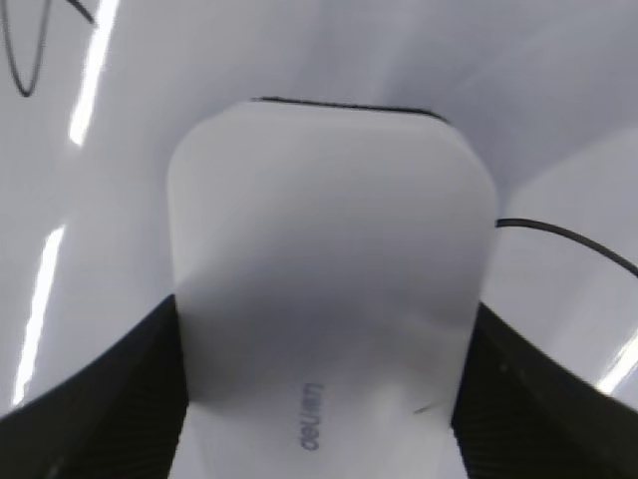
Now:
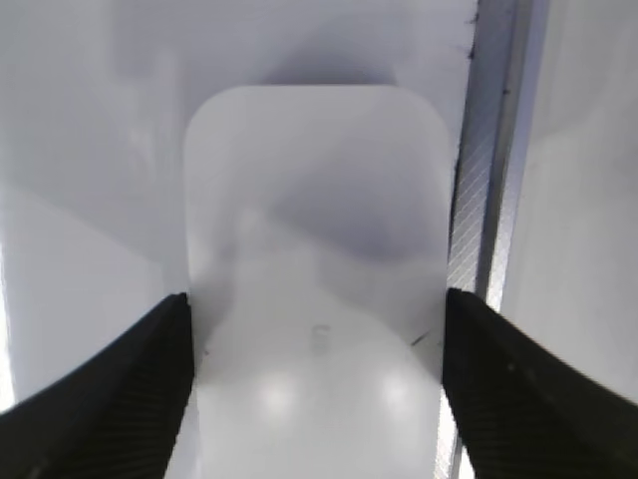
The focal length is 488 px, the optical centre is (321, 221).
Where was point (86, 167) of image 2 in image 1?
out of view
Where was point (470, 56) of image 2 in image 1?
out of view
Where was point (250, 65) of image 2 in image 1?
out of view
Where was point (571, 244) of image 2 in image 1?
out of view
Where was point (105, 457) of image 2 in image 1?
on the gripper
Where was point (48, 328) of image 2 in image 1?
out of view
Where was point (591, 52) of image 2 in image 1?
out of view
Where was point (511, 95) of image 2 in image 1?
out of view
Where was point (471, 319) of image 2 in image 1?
on the gripper
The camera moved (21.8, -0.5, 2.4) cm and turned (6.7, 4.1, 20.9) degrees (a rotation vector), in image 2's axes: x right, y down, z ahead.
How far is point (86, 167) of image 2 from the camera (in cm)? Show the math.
Match in image 1: out of view, so can't triangulate
Depth ≈ 14.0 cm
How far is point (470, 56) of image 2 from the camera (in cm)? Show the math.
Match in image 1: out of view, so can't triangulate
Depth ≈ 13.2 cm
